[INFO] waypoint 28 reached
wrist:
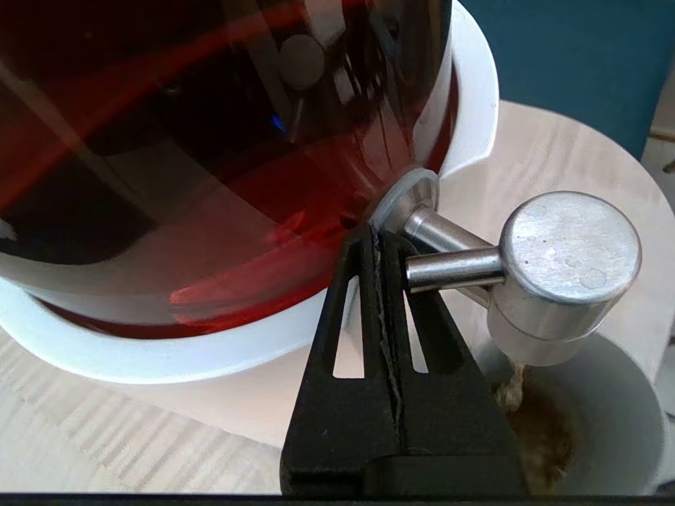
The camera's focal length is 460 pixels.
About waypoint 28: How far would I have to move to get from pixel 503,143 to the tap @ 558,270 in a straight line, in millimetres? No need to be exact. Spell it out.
Three hundred eighty-one millimetres
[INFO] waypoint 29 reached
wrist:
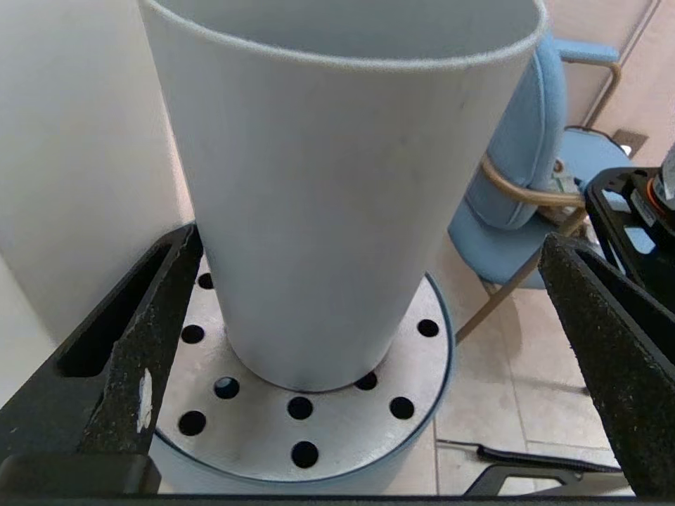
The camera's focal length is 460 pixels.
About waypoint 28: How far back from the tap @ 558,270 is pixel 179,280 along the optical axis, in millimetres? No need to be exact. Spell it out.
Twenty-seven millimetres
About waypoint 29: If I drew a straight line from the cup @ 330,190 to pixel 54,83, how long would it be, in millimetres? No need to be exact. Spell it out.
Eighty-three millimetres
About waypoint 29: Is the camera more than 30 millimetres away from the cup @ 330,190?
Yes
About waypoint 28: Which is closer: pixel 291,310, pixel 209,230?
Pixel 209,230
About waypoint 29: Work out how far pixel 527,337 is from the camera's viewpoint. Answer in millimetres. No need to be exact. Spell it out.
One thousand one hundred eighty-one millimetres
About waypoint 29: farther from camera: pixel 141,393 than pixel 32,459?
Yes
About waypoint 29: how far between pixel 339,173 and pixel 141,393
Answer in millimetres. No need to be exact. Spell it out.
Fifty-five millimetres
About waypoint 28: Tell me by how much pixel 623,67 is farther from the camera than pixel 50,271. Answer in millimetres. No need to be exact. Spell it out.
Seven hundred eighty-two millimetres
